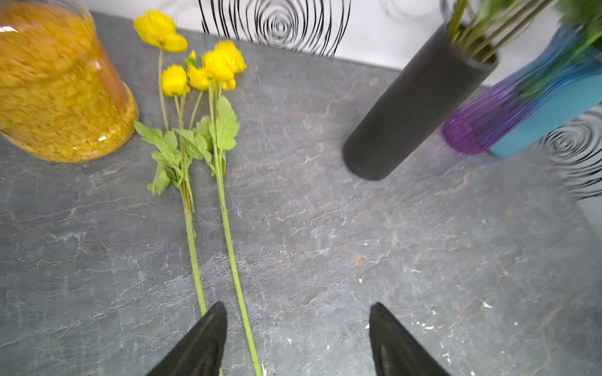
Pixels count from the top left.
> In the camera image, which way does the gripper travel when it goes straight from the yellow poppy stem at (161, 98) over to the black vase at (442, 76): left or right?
Right.
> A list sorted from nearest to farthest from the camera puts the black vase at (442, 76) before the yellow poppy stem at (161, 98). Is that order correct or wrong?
Correct.
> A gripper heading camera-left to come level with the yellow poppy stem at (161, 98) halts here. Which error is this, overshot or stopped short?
Stopped short.
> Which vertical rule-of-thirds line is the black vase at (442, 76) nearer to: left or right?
Right.
